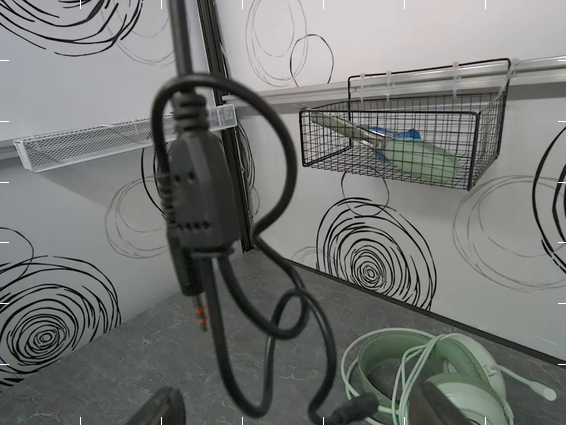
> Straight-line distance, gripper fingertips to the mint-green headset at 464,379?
375 millimeters
